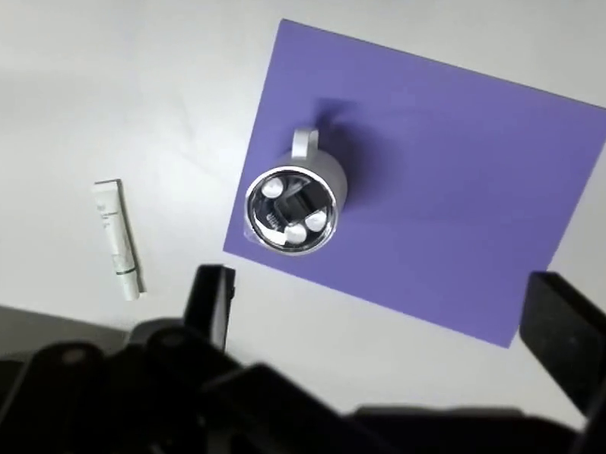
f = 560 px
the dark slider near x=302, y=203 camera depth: 50 cm
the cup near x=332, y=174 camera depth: 52 cm
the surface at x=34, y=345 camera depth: 73 cm
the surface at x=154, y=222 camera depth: 64 cm
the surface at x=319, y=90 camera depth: 56 cm
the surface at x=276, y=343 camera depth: 66 cm
